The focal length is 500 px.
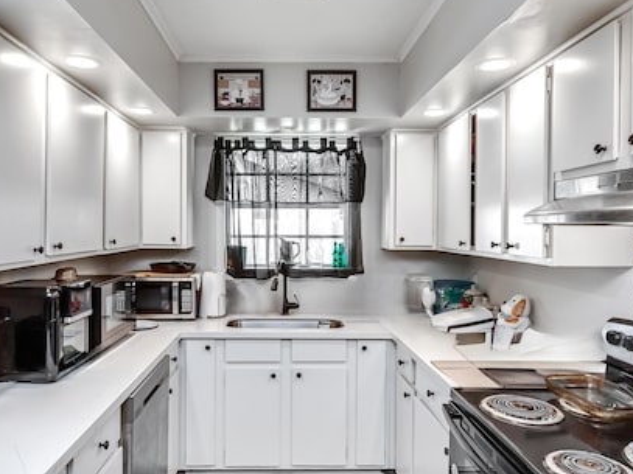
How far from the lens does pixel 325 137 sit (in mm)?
3528

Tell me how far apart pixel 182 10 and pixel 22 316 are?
1599mm

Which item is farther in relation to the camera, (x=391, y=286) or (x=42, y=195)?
(x=391, y=286)

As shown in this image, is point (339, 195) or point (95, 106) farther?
point (339, 195)

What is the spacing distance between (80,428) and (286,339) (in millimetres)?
1598

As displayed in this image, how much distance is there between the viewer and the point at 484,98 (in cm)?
258

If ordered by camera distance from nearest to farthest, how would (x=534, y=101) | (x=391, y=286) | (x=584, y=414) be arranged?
(x=584, y=414), (x=534, y=101), (x=391, y=286)

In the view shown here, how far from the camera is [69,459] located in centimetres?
133

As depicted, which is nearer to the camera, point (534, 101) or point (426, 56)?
point (534, 101)

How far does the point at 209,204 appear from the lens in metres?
3.54

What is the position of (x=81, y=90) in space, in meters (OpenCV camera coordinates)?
(-1.10, -0.69, 2.26)

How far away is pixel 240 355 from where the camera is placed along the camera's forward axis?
9.62 feet

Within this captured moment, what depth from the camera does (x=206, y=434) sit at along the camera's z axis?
2.92m

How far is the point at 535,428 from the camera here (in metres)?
1.57

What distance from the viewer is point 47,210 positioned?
76.1 inches

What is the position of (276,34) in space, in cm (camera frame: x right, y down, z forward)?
(-23, -111, 271)

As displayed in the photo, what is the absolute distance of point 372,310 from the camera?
3667 millimetres

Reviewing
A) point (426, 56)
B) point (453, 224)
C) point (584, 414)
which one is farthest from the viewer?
point (453, 224)

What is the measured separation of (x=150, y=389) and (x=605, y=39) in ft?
7.06

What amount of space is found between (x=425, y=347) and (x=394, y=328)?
485 millimetres

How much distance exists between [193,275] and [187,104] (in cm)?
109

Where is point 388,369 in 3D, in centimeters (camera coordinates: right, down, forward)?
(41, 78, 301)

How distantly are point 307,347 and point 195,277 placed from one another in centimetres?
86
